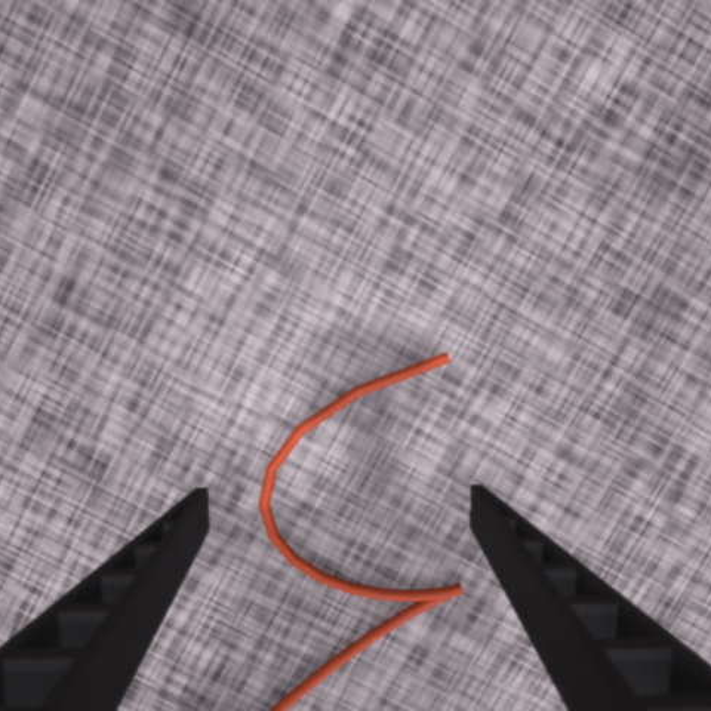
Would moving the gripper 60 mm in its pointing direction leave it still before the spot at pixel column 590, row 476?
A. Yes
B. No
B

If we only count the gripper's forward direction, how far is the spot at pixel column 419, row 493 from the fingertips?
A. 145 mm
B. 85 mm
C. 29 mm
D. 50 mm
D

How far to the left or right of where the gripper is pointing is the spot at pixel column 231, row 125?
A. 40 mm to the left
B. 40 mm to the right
A

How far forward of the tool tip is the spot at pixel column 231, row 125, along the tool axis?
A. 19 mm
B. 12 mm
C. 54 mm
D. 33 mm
C

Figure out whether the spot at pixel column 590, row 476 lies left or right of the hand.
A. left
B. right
B

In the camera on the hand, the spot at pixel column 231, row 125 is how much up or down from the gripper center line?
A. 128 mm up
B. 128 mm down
A

